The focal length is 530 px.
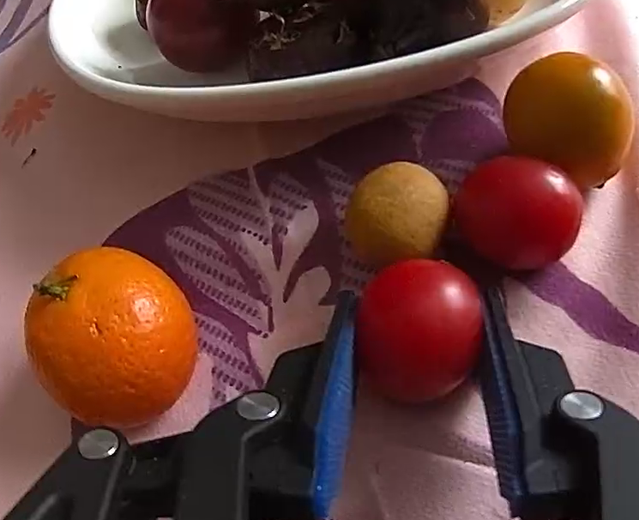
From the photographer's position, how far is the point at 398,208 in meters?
0.125

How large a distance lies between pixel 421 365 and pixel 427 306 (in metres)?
0.012

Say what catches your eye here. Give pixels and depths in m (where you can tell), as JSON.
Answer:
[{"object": "yellow-orange fruit", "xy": [569, 120], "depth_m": 0.117}, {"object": "tan round fruit", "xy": [397, 214], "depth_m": 0.124}, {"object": "white oval bowl", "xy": [125, 69]}, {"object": "red tomato", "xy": [421, 335], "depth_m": 0.102}]

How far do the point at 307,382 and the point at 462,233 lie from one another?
5.8 centimetres

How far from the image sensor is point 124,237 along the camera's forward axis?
0.536 feet

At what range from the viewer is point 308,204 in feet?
0.509

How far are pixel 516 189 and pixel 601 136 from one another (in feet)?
0.093

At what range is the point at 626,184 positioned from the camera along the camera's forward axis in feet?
0.442

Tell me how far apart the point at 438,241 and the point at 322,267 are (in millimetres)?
34

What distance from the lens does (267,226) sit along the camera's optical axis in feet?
0.499

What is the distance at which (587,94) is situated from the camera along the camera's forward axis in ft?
0.379

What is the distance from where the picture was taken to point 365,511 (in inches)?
4.36

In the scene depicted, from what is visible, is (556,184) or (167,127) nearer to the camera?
(556,184)

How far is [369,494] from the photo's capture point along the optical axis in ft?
0.370

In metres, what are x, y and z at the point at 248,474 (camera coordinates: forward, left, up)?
(0.073, 0.011, -0.032)

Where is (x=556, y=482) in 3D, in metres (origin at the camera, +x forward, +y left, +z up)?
(0.067, -0.033, -0.034)

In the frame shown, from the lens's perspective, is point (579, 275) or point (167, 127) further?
point (167, 127)

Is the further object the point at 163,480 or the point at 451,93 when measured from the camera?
the point at 451,93
